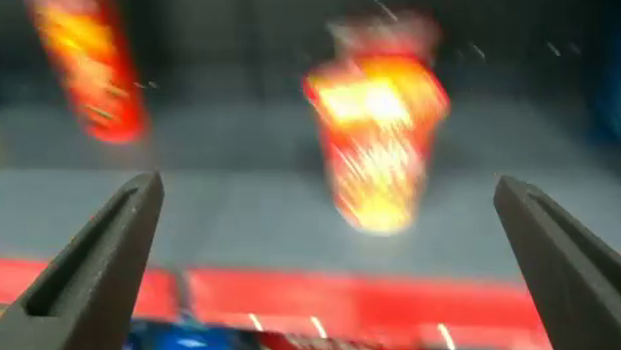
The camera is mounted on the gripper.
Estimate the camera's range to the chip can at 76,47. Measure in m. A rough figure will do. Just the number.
0.44

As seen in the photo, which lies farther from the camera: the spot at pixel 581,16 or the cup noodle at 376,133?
spot at pixel 581,16

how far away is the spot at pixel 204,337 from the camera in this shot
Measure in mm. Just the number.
580

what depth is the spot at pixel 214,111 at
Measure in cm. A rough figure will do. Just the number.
53

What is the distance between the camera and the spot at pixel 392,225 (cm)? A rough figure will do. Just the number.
34

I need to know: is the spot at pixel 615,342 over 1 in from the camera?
Yes.

